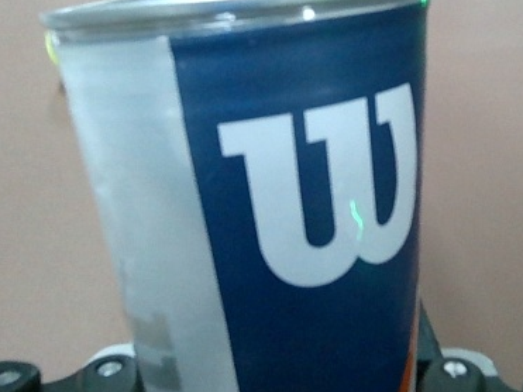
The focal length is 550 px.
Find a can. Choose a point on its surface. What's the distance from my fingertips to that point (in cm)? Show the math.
Where the fingertips would meet: pixel (307, 339), depth ≈ 16.4 cm
Can: pixel (247, 109), depth ≈ 7.0 cm
Forward = object depth - fingertip depth = 7.0 - 16.4 = -9.4 cm
Right of the fingertips ≈ -0.2 cm
Down from the fingertips ≈ -6.5 cm
Distance = √(forward² + right² + down²) = √((-9.4)² + (-0.2)² + (-6.5)²) = 11.4 cm
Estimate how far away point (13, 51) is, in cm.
61.5
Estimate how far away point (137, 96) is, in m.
0.071
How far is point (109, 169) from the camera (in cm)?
7.8
